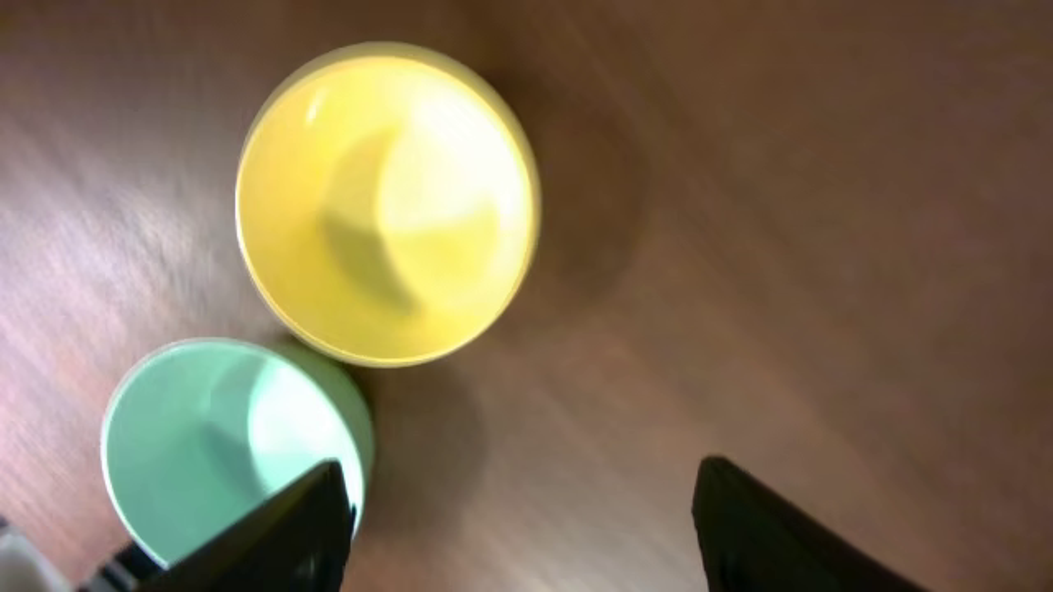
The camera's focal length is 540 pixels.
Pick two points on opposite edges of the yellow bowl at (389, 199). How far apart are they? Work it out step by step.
Actual span ≈ 11.9 cm
Opposite edges: (237, 204), (538, 204)
Span in the image = 538 − 237 = 301 px
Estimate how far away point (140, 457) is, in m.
0.256
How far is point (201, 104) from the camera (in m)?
0.261
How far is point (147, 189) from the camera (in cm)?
27.1
